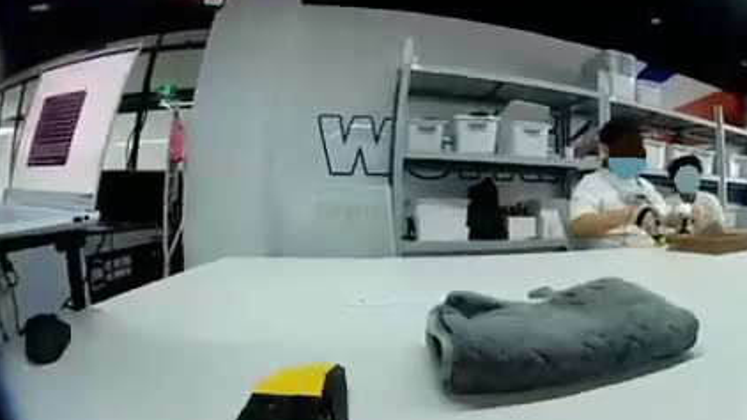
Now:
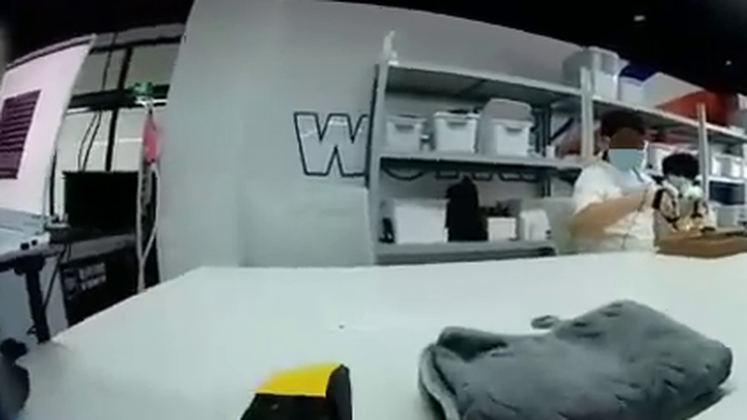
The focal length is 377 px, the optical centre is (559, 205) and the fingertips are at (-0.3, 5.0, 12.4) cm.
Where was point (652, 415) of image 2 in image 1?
[616, 362]
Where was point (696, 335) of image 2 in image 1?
[664, 302]
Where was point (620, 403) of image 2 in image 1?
[586, 348]
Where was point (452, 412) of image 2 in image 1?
[447, 343]
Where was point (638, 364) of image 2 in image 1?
[608, 321]
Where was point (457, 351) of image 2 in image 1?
[460, 310]
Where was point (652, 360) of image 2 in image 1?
[621, 319]
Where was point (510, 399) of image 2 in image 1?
[495, 337]
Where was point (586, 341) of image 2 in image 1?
[573, 307]
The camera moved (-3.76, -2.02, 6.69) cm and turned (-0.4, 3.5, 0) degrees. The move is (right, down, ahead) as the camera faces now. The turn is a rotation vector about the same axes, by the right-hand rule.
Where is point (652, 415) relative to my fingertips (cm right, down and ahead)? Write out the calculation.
In image 1: (616, 362)
Lens distortion: too large to triangulate
Depth ≈ 24.6 cm
Right of the camera ≈ 7.0 cm
Down from the camera ≈ 15.8 cm
Offset = (right, down, depth) - fingertips = (7.0, 15.8, 24.6) - (-0.3, 5.0, 12.4) = (7.3, 10.8, 12.2) cm
Would closing now pinch that exact spot? no
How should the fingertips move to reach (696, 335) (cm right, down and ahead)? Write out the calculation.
In image 1: (664, 302)
Lens distortion: too large to triangulate
Depth ≈ 32.3 cm
Right of the camera ≈ 12.9 cm
Down from the camera ≈ 12.2 cm
Offset = (right, down, depth) - fingertips = (12.9, 12.2, 32.3) - (-0.3, 5.0, 12.4) = (13.2, 7.2, 19.9) cm
Would closing now pinch that exact spot? no
